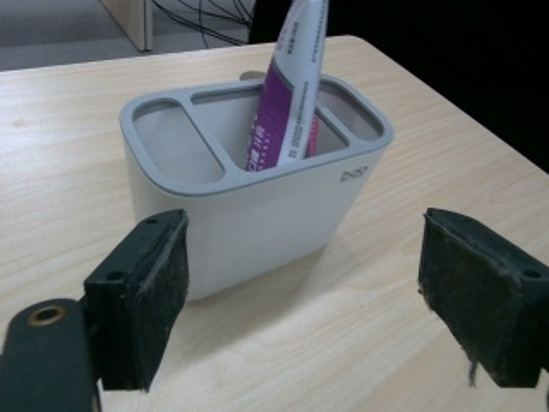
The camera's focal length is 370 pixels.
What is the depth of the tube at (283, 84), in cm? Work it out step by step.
True size ≈ 3.4 cm
Opposite edges: (262, 81), (318, 90)
Size in pixels = √((318 − 262)² + (90 − 81)²) = 57 px
Distance from the camera = focal length × true size ÷ size in pixels = 370 × 3.4 ÷ 57 = 22.1 cm
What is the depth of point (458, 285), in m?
0.084
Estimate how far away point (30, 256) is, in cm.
24.1
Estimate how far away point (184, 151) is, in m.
0.219
